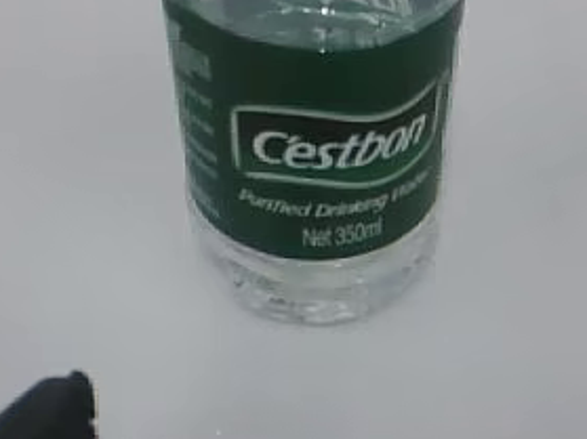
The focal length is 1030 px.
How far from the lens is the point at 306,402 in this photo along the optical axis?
0.221m

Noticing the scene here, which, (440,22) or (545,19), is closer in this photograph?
(440,22)

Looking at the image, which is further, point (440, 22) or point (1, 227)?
point (1, 227)

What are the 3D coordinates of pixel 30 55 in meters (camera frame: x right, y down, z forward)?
(-0.076, -0.048, 0.309)

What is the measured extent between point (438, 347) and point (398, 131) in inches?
2.25

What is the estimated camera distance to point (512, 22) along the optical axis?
31.6 centimetres

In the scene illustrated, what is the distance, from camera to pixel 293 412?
21.9cm

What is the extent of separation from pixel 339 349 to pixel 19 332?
7.1cm

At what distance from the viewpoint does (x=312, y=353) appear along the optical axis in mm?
229

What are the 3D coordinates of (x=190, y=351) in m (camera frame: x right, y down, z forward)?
(-0.023, 0.029, 0.231)

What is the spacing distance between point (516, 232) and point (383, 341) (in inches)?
1.88

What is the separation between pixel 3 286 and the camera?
0.246 m

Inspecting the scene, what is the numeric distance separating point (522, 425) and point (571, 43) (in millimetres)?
139

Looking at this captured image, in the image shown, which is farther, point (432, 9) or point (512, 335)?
point (512, 335)

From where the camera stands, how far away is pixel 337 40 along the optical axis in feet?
0.588

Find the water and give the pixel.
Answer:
(314, 282)

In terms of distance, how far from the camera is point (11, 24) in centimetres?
32.0

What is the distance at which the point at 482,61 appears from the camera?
0.990 ft

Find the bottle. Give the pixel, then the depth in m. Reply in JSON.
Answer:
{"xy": [314, 131], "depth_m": 0.192}
